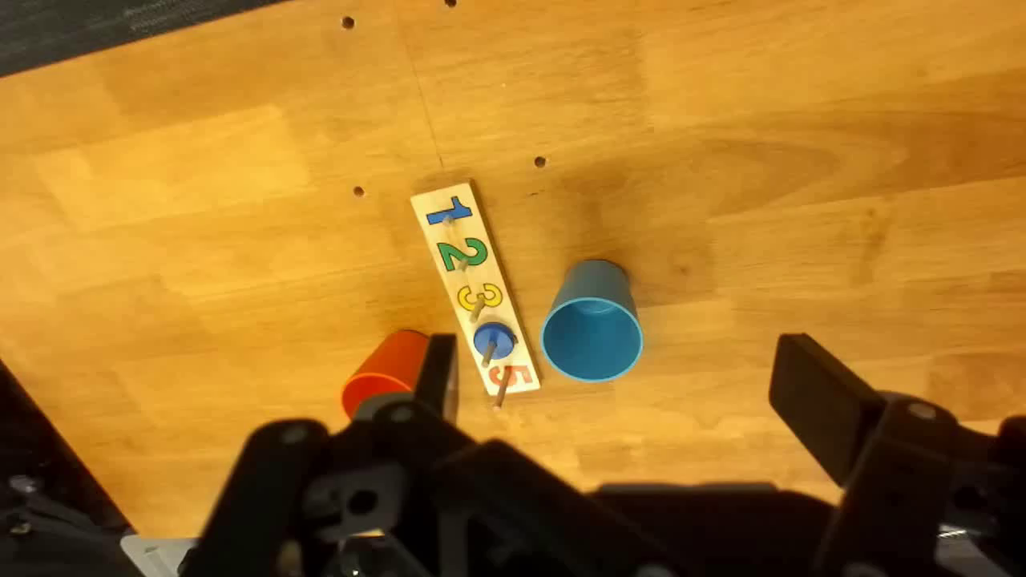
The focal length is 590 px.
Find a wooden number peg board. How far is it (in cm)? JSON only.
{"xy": [446, 209], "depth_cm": 48.8}
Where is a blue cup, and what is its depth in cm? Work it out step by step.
Location: (593, 339)
Endpoints: (573, 377), (624, 272)
Size in the image = √((624 − 573)² + (377 − 272)²) = 117 px
True size ≈ 9.5 cm
Depth = focal length × true size / size in the image = 590 × 9.5 / 117 = 47.9 cm
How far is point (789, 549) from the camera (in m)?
0.083
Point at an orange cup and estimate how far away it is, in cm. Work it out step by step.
Location: (386, 375)
Endpoints: (349, 417), (425, 336)
Size in the image = √((425 − 349)² + (417 − 336)²) = 111 px
True size ≈ 10.0 cm
Depth = focal length × true size / size in the image = 590 × 10.0 / 111 = 53.2 cm
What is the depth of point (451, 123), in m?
0.461
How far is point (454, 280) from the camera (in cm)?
52.4
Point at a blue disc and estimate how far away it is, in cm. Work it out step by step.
Location: (493, 331)
Endpoints: (474, 332), (513, 347)
Size in the image = √((513 − 474)² + (347 − 332)²) = 42 px
True size ≈ 3.8 cm
Depth = focal length × true size / size in the image = 590 × 3.8 / 42 = 53.4 cm
